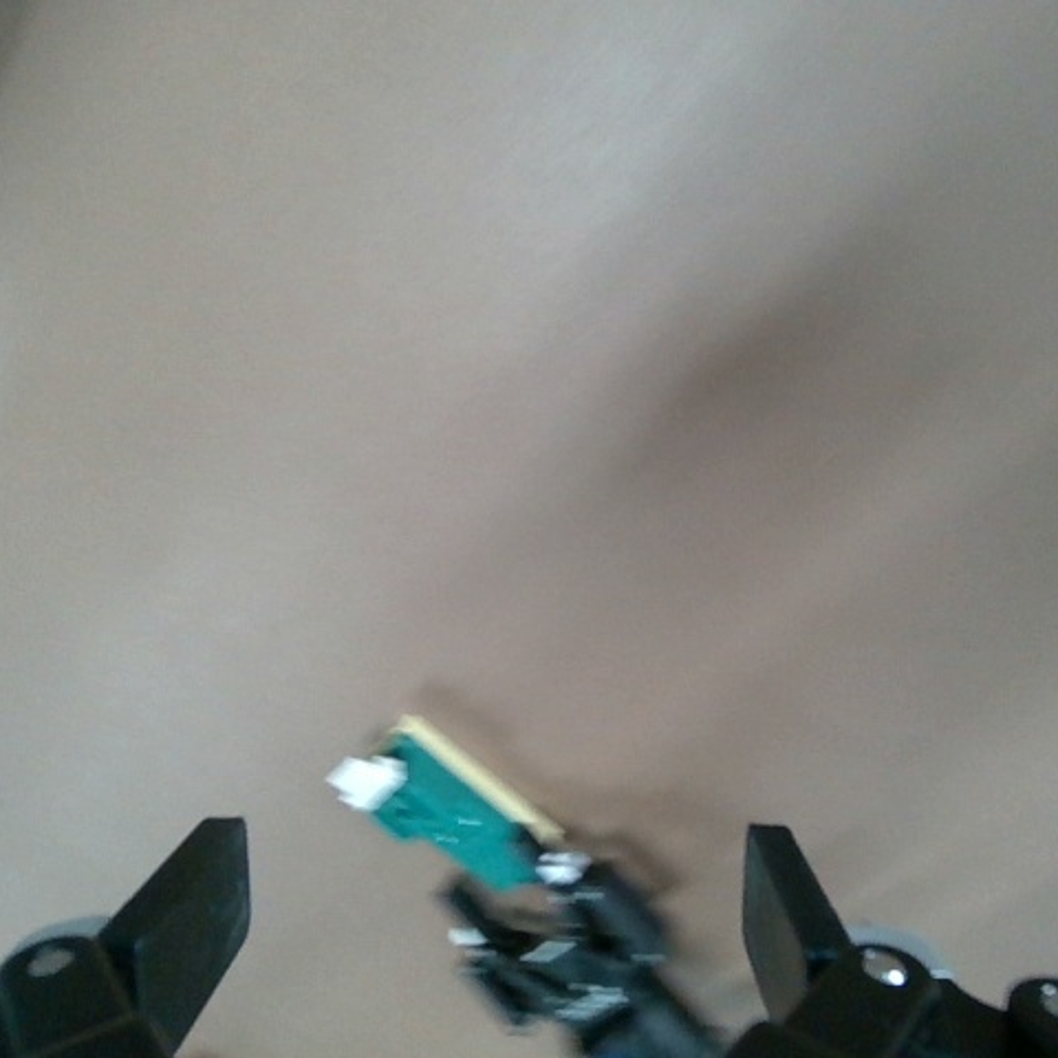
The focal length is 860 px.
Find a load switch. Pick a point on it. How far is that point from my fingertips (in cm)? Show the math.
Where the fingertips would meet: at (504, 843), depth ≈ 16.4 cm
Load switch: at (439, 799), depth ≈ 48.1 cm
Forward = object depth - fingertip depth = 48.1 - 16.4 = 31.7 cm
Right of the fingertips ≈ -5.8 cm
Down from the fingertips ≈ 9.1 cm
Distance = sqrt(forward^2 + right^2 + down^2) = sqrt(31.7^2 + (-5.8)^2 + 9.1^2) = 33.5 cm
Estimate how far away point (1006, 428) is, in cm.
39.9
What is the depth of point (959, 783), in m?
0.477
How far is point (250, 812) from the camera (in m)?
0.561
